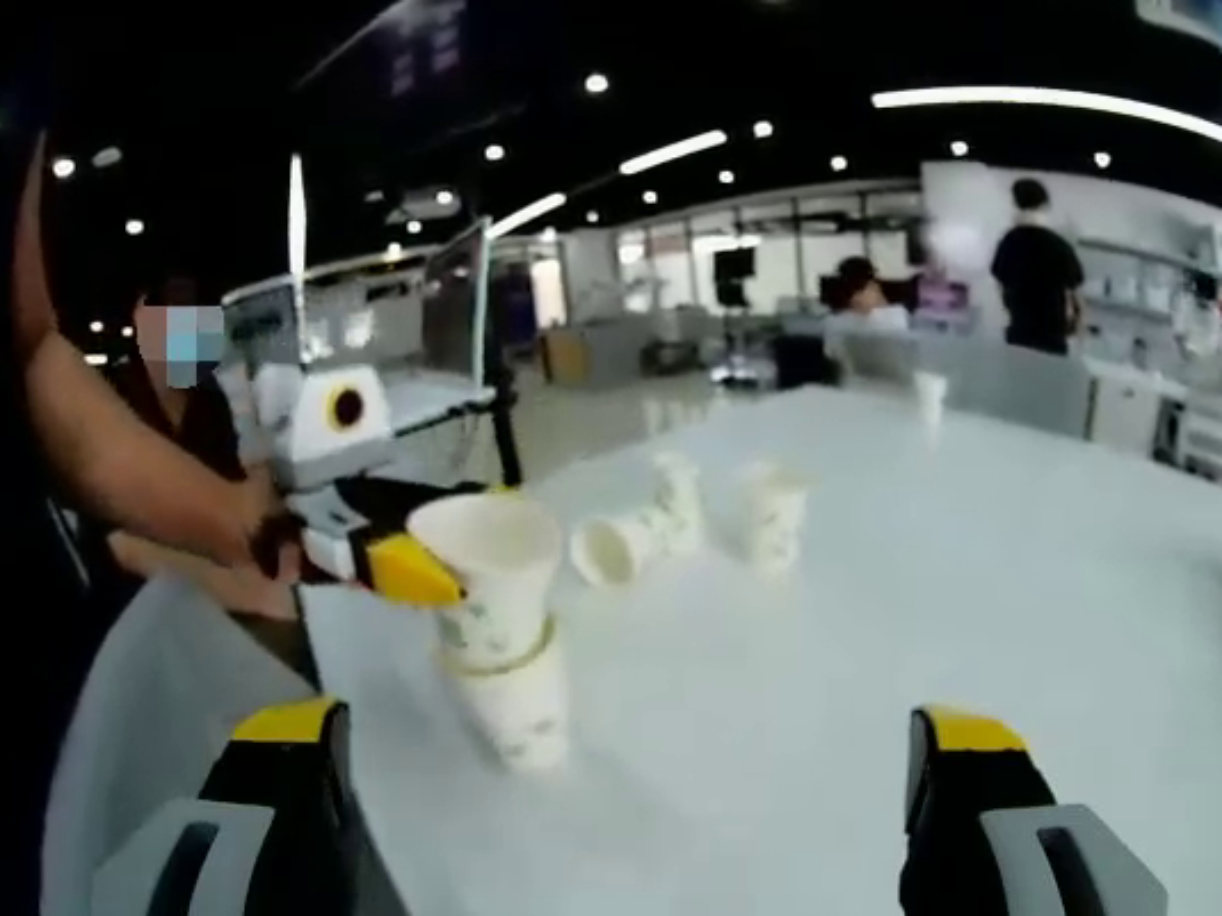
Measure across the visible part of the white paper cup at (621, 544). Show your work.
True span ≈ 6.0 cm
Edges: (615, 514), (629, 581)
Apparent span = √((629 − 615)² + (581 − 514)²) = 68 px
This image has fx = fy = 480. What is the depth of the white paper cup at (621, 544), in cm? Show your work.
Depth = focal length × true span / apparent span = 480 × 6.0 / 68 = 42.4 cm
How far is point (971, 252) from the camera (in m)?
2.119
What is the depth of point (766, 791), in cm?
22.6
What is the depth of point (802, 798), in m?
0.217
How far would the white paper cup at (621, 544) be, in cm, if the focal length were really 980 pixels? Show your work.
Depth = focal length × true span / apparent span = 980 × 6.0 / 68 = 86.5 cm
